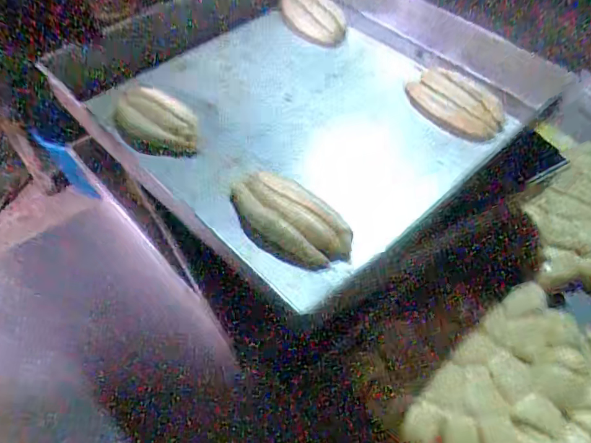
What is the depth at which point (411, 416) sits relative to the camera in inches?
18.49

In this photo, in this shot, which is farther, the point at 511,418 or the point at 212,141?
the point at 212,141

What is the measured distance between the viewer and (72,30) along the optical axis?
587 millimetres

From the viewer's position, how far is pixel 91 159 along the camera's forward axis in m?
0.541

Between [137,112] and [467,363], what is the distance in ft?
1.510

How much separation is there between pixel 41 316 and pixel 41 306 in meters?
0.013

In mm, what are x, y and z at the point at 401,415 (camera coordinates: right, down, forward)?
(106, 194, 471)

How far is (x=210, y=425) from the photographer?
466mm

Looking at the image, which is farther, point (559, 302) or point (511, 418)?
point (559, 302)

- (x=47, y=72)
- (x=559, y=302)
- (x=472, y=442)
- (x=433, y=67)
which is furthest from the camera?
(x=433, y=67)

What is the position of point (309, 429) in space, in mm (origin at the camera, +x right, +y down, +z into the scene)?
(14, 207, 469)

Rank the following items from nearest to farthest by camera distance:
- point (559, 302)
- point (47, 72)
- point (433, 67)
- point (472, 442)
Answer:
1. point (472, 442)
2. point (47, 72)
3. point (559, 302)
4. point (433, 67)

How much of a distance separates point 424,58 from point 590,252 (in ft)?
1.094

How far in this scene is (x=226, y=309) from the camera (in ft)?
1.593

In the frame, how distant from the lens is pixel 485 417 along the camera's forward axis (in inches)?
18.57

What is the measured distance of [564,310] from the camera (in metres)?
0.548

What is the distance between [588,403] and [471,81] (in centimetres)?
39.9

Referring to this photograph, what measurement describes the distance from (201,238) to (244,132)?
0.188 metres

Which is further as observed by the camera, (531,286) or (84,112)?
(531,286)

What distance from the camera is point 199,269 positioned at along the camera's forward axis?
484 millimetres

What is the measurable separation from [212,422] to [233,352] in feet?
0.228

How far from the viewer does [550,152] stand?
519mm

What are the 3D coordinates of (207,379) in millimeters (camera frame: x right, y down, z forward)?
(-92, 164, 488)
